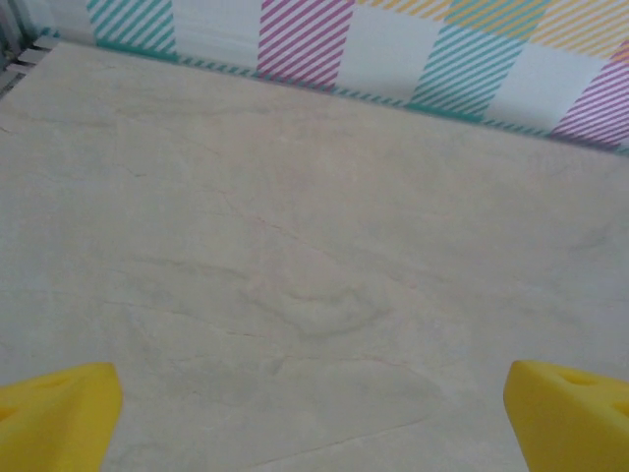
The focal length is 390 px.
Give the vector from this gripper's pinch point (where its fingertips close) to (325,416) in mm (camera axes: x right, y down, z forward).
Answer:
(8, 63, 118)

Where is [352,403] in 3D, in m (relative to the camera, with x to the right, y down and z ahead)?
(0.025, 0.094, 0.218)

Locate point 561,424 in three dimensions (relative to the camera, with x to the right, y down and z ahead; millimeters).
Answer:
(49, 36, 74)

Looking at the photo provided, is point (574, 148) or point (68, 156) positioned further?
point (574, 148)

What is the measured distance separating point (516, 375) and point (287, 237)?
0.204m

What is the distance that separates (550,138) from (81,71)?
514 mm

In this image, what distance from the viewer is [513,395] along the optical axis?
0.297 feet

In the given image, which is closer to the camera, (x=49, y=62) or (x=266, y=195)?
(x=266, y=195)

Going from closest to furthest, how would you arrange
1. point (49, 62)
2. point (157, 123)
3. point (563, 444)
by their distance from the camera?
point (563, 444)
point (157, 123)
point (49, 62)

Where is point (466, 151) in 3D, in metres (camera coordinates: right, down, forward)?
(0.156, -0.085, 0.381)

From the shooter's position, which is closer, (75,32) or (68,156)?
(68,156)

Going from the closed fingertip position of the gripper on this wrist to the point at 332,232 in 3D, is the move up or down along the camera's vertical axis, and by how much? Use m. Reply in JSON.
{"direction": "up", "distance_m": 0.039}

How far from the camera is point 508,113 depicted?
0.437m

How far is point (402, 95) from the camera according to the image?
43.1 centimetres

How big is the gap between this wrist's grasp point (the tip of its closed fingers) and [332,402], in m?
0.137

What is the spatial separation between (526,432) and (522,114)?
442 mm

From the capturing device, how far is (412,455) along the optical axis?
0.677 feet

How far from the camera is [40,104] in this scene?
32.0cm

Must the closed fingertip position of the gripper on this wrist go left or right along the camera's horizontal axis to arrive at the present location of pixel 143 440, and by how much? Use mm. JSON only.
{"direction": "left", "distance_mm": 83}

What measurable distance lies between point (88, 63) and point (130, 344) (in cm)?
29.2

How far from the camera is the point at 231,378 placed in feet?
0.705

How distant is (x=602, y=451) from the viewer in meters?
0.065

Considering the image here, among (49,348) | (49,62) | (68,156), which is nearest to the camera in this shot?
(49,348)

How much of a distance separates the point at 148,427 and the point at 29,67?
36.2 centimetres

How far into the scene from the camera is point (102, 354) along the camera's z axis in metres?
0.211

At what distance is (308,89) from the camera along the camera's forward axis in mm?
431

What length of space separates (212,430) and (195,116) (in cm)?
25.9
